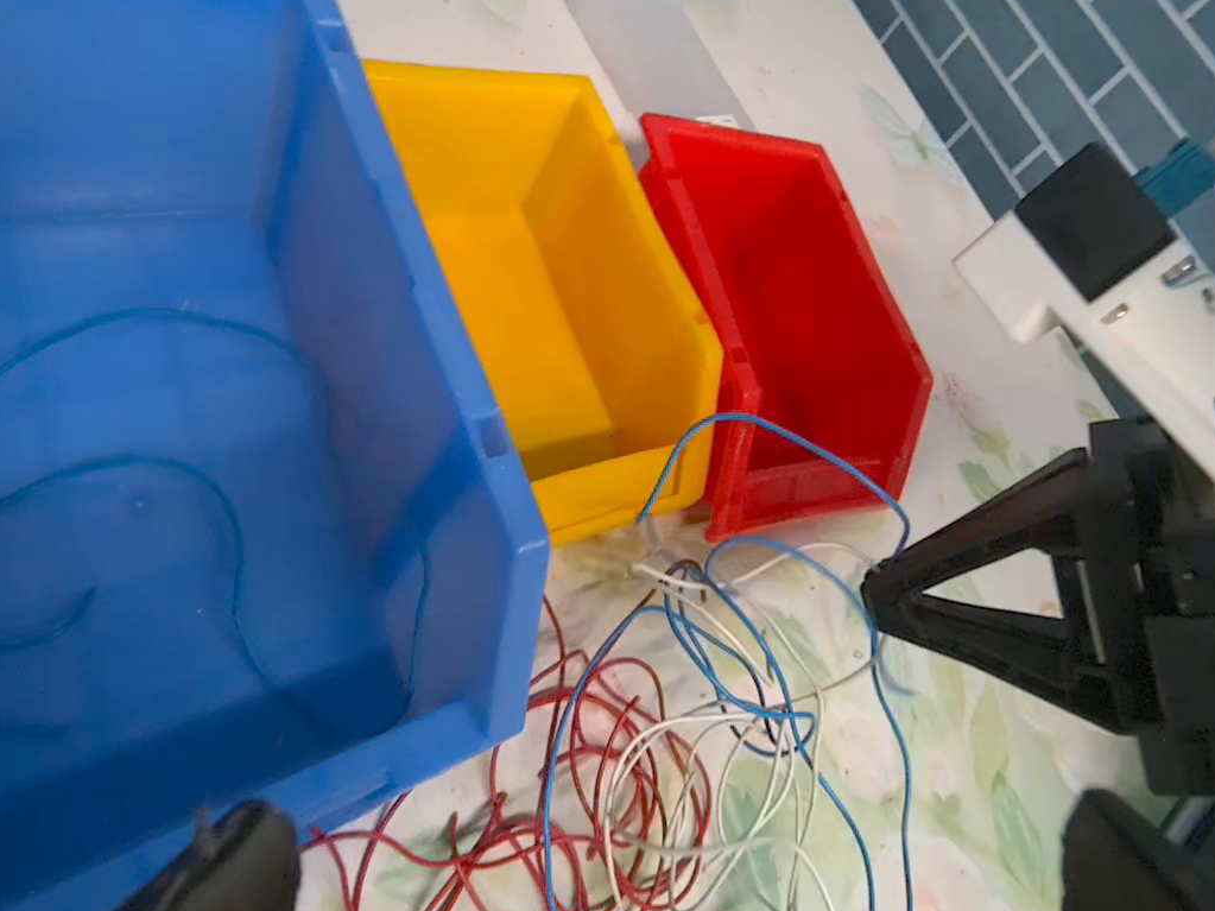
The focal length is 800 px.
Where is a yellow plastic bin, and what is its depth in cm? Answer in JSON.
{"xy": [584, 316], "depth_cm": 37.3}
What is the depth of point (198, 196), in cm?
30.8
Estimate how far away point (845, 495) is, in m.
0.376
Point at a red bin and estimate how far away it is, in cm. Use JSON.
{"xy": [758, 222], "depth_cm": 44.7}
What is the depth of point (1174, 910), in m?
0.063
